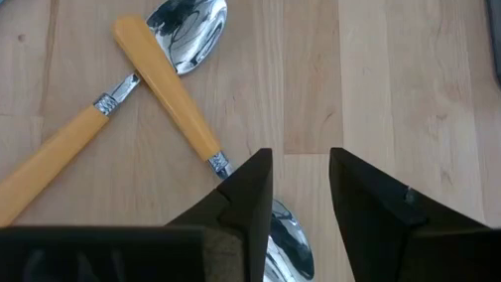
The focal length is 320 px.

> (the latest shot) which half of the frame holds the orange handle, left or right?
left
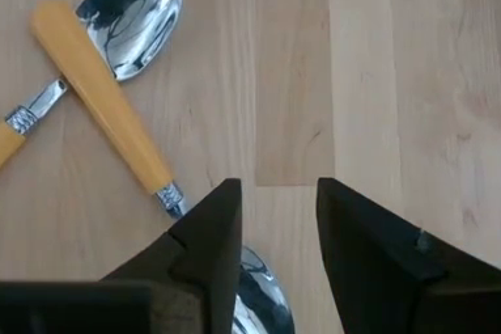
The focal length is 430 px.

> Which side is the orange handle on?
left
